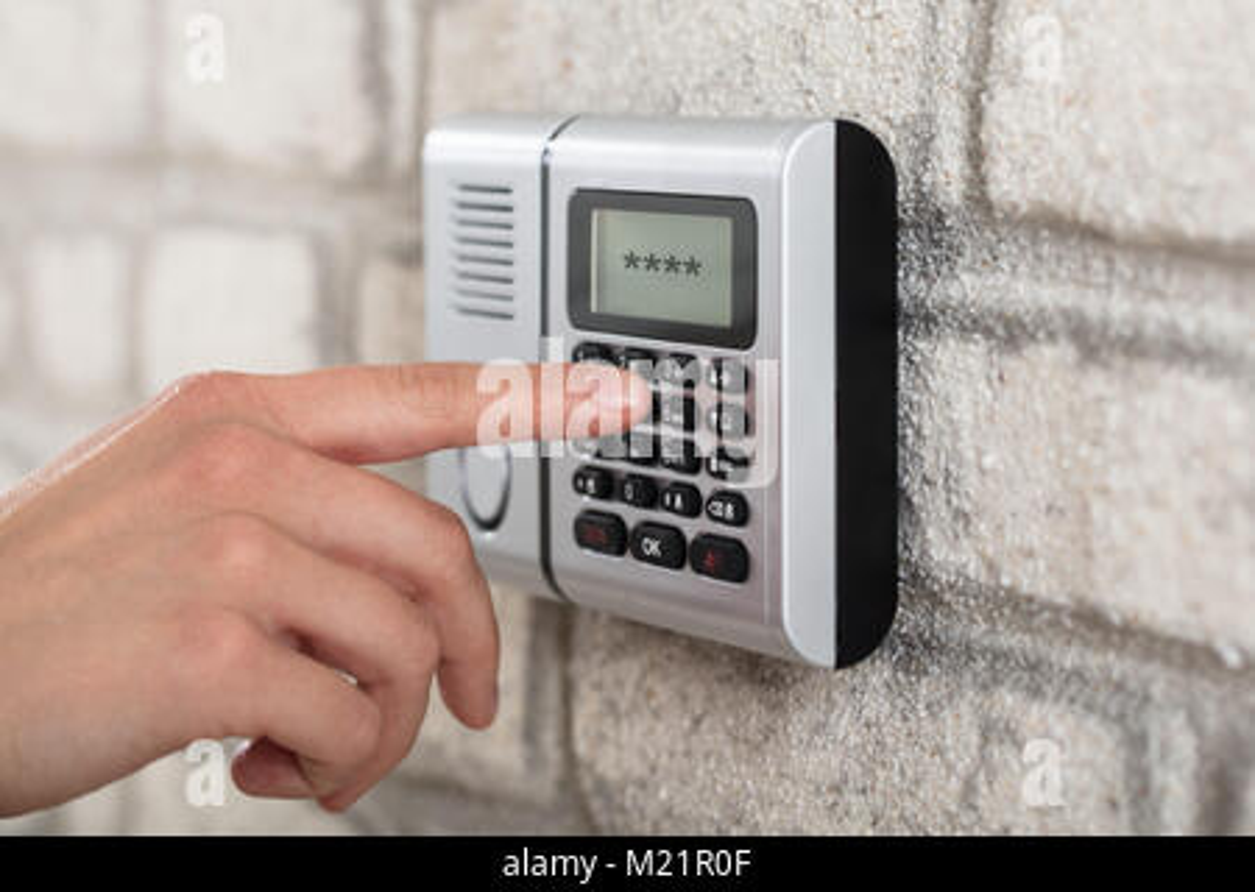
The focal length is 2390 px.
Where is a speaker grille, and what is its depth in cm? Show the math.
Location: (483, 252)
Edge pixels: (481, 185), (486, 319)
Apparent size = sqrt((486 - 481)^2 + (319 - 185)^2) = 134 px
True size: about 3.2 cm
Distance = focal length * true size / apparent size = 2390 * 3.2 / 134 = 57.1 cm
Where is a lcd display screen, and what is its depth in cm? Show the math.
Location: (662, 266)
Edge pixels: (592, 252), (732, 282)
Apparent size = sqrt((732 - 592)^2 + (282 - 252)^2) = 143 px
True size: about 3.2 cm
Distance = focal length * true size / apparent size = 2390 * 3.2 / 143 = 53.5 cm
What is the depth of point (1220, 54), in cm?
47.4
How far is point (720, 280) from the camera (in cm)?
51.6
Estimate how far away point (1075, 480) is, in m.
0.504
